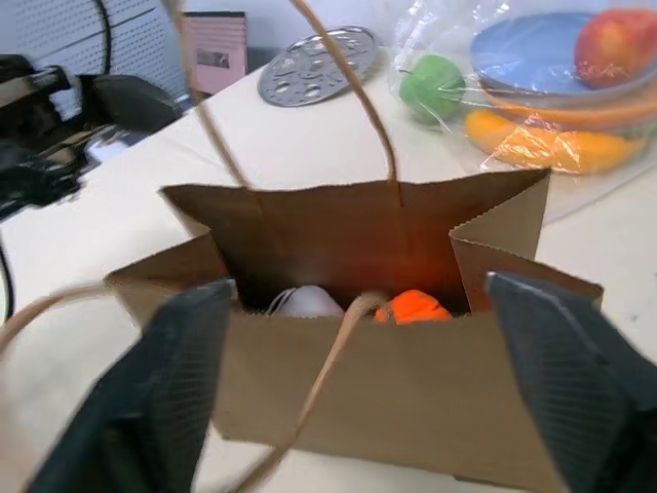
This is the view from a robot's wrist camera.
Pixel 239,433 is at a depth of 26.5cm.
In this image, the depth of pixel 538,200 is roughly 18.5cm.
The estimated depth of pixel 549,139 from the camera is 38.0cm.
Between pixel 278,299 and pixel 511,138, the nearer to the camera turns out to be pixel 278,299.
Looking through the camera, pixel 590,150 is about 37.3cm away.
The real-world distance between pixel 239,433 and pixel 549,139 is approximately 37.0cm.
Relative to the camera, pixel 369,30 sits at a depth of 63.9cm.
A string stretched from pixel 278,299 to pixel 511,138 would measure 27.9cm.
